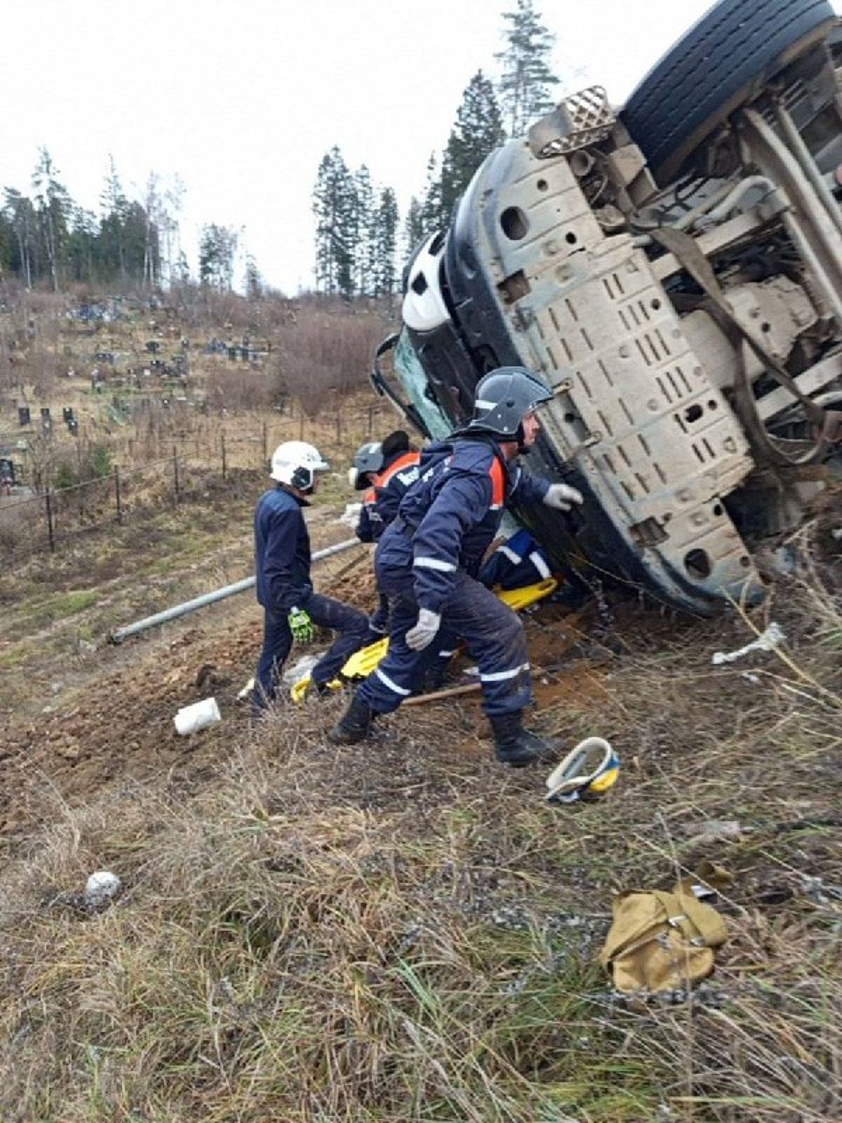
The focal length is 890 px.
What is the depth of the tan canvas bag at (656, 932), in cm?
209.0
